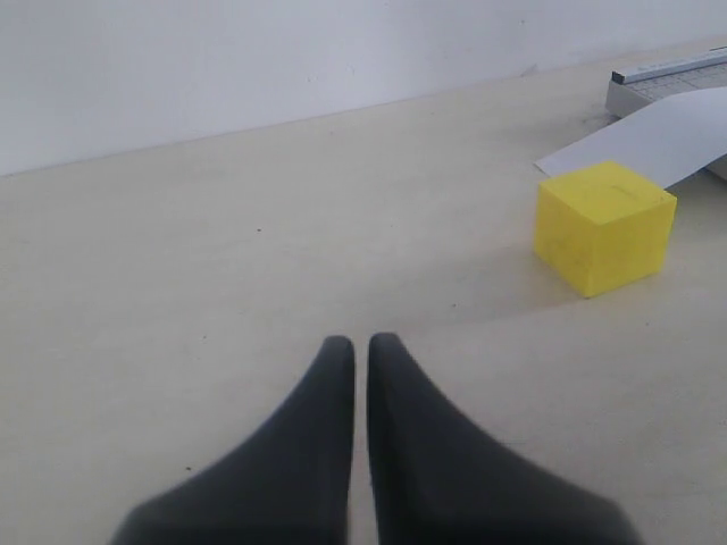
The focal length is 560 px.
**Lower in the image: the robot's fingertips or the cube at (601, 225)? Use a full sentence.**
The robot's fingertips are lower in the image.

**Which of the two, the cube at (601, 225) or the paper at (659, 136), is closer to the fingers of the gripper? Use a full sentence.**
Of the cube at (601, 225) and the paper at (659, 136), the manipulator's fingertips sit nearer to the cube.

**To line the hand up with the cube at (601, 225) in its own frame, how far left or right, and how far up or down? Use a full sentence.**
The alignment correction needed for the cube at (601, 225) in the end effector's frame is 144 mm right and 35 mm down.

